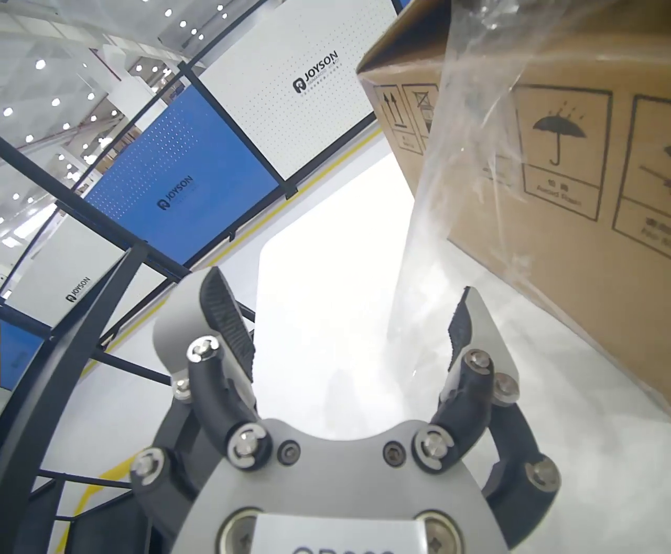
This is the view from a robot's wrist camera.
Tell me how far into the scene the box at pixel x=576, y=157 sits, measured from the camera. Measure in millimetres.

76 mm

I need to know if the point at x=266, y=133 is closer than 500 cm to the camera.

yes

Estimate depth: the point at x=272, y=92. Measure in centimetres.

182.1 cm

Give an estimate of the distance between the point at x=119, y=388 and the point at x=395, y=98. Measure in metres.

2.545 m

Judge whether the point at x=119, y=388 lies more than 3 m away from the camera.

no

